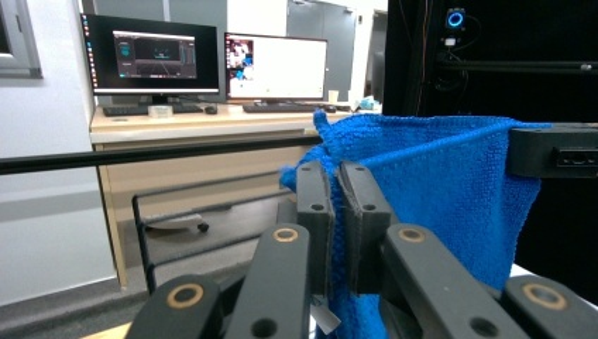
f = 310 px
Estimate how far from the lens the towel located at [436, 184] is. [inches] Format: JSON
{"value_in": 4.9}
Estimate how far from the lens the point at [93, 163] is. [inches] Format: JSON
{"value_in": 35.4}
Estimate how far from the lens the point at [96, 113] is. [inches] Format: JSON
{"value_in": 51.9}
Estimate how far from the lens the point at [570, 54] is. [inches] Format: JSON
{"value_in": 41.9}
Estimate how far from the lens the point at [309, 109] is. [inches] Format: JSON
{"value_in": 70.0}
